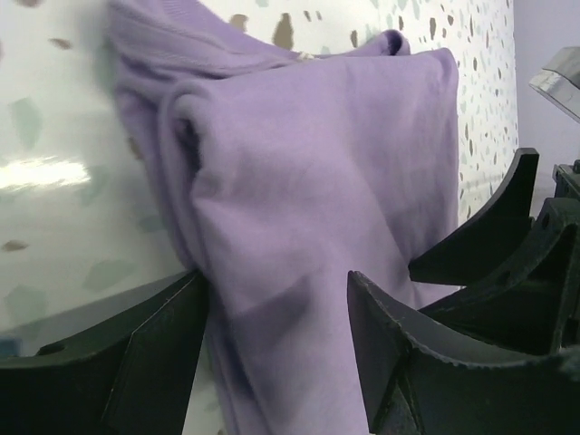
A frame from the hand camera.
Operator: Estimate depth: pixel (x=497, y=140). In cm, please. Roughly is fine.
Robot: ~53 cm
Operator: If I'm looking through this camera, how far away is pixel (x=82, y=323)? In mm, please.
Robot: ~119 mm
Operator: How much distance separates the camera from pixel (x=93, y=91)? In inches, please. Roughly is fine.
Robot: ~5 in
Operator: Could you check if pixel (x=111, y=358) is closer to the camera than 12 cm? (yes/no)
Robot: Yes
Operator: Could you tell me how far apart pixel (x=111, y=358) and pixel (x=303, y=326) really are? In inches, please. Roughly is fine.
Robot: ~4 in
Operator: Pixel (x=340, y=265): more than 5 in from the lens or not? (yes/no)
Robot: Yes
